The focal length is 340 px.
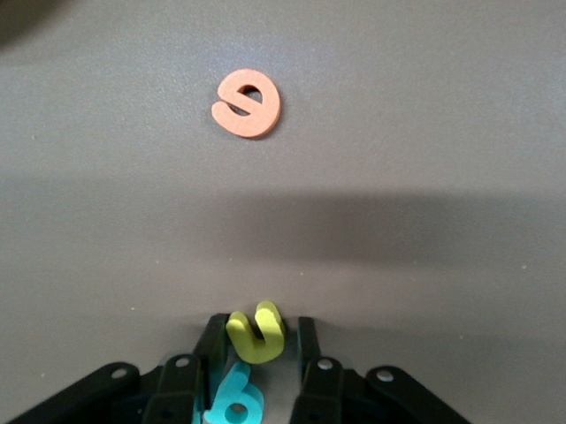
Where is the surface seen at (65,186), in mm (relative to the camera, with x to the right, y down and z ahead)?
(-99, -12, 153)

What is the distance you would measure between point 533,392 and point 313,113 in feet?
0.529

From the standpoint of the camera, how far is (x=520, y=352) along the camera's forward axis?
0.153m

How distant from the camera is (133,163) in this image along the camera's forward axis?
0.149 m

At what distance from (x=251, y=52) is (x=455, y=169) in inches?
3.82

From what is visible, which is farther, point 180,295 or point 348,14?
point 180,295

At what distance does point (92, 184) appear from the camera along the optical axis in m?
0.152

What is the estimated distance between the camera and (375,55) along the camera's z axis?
13.7 cm

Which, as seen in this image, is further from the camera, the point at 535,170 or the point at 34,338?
the point at 34,338

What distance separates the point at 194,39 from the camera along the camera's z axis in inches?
5.50

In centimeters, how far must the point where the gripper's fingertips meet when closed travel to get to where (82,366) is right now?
9.1

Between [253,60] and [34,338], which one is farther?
[34,338]

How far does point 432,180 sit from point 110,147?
0.457 feet

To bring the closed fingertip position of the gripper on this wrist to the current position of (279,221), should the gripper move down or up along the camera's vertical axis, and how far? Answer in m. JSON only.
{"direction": "up", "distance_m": 0.056}

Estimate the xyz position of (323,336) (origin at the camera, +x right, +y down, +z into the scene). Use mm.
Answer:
(17, 57, 157)

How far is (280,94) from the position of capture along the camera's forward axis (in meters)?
0.141

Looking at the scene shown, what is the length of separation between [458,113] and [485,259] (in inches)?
2.50

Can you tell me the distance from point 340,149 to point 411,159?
0.099 feet

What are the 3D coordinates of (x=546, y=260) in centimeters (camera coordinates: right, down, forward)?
(11.2, 2.0, 14.6)

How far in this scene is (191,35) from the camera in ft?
0.457

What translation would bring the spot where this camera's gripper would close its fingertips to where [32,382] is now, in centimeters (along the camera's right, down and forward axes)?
(-11.6, 2.6, 0.7)

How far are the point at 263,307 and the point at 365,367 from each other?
0.057 meters

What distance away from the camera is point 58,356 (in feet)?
0.548

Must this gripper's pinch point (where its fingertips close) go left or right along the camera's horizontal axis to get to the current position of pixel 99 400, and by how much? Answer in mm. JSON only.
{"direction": "left", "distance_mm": 43}

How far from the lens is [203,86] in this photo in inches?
5.61
